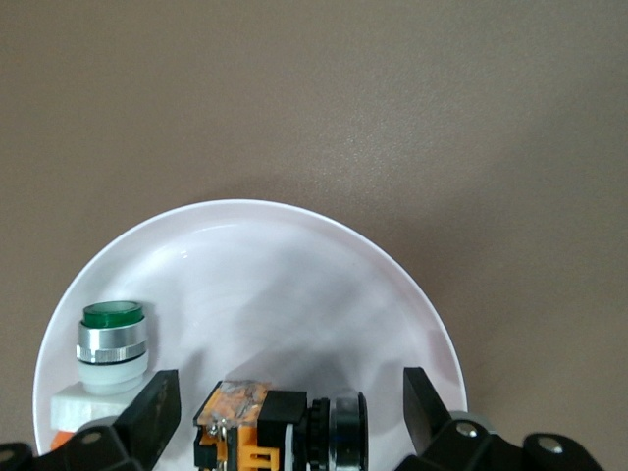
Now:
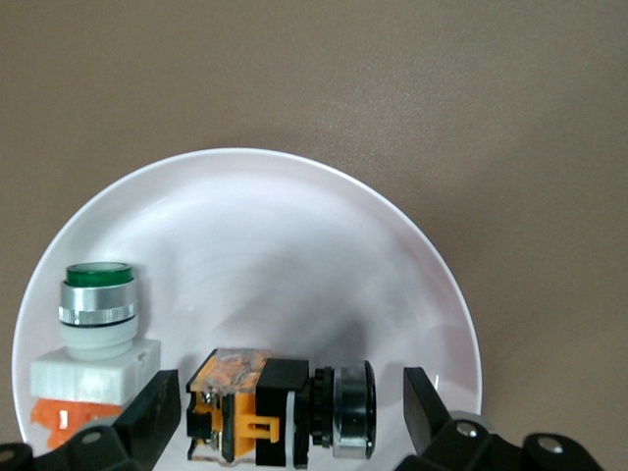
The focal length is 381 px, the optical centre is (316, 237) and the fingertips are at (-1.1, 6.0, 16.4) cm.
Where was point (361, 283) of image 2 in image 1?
[353, 316]
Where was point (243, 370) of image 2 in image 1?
[246, 402]
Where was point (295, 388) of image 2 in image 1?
[293, 420]
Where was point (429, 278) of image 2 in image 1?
[414, 309]
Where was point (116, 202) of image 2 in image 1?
[127, 247]
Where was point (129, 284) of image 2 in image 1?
[140, 323]
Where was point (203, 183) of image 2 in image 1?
[207, 229]
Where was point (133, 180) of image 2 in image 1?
[143, 229]
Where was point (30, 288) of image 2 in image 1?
[50, 328]
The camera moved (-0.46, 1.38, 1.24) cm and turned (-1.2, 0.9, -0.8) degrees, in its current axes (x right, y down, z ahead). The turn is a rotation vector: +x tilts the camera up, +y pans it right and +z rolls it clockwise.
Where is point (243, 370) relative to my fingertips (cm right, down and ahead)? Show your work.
In image 1: (246, 402)
Lens distortion: small
Without the rotation = (246, 402) rotated by (1.2, -0.9, 0.8) degrees = (238, 392)
Disparity in y = 392 - 370 = 22 px
Pixels from centre = 392 - 237 = 155 px
Depth = (focal length · move down - pixels from centre · move ahead) / disparity = (381 · 1.38 - 155 · 1.24) / 22 = (525.78 - 192.2) / 22 = 333.58 / 22 = 15.2 cm
Right of the camera = (x - centre x) · depth / focal length = (243 - 316) · 15.2 / 381 = -2.9 cm
Down from the camera = (y - centre y) · depth / focal length = (370 - 237) · 15.2 / 381 = 5.3 cm
Offset = (right, down, depth) - fingertips = (-2.9, 5.3, 15.2) - (-1.1, 6.0, 16.4) = (-1.8, -0.7, -1.2) cm
Between the fingers? yes
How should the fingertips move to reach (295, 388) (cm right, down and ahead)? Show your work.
In image 1: (293, 420)
Lens distortion: small
Without the rotation = (293, 420) rotated by (1.2, -0.9, 0.8) degrees = (285, 410)
Disparity in y = 410 - 388 = 22 px
Pixels from centre = 410 - 237 = 173 px
Depth = (focal length · move down - pixels from centre · move ahead) / disparity = (381 · 1.38 - 173 · 1.24) / 22 = (525.78 - 214.52) / 22 = 311.26 / 22 = 14.1 cm
Right of the camera = (x - centre x) · depth / focal length = (295 - 316) · 14.1 / 381 = -0.8 cm
Down from the camera = (y - centre y) · depth / focal length = (388 - 237) · 14.1 / 381 = 5.6 cm
Offset = (right, down, depth) - fingertips = (-0.8, 5.6, 14.1) - (-1.1, 6.0, 16.4) = (0.3, -0.4, -2.3) cm
Between the fingers? yes
